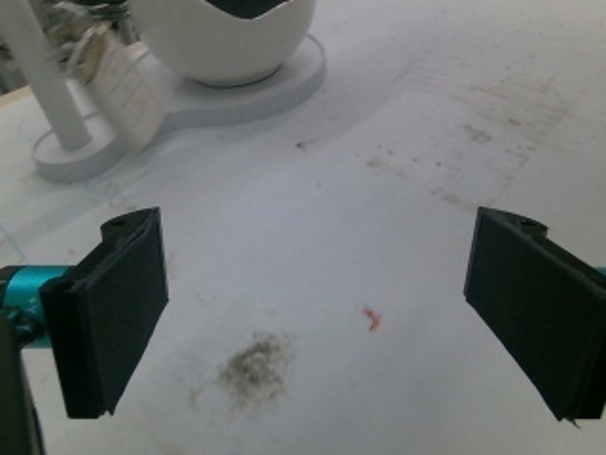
point (459, 385) vs point (247, 220), which is further away
point (247, 220)
Report the depth value at point (445, 275).
0.199 m
delta depth point (252, 309) vs point (31, 338)?
0.117 m
Depth ordering question: point (101, 67) in front of point (415, 139) relative to the camera?
yes
Based on this photo, what's the distance between point (252, 309) and point (247, 220)?
0.060 m
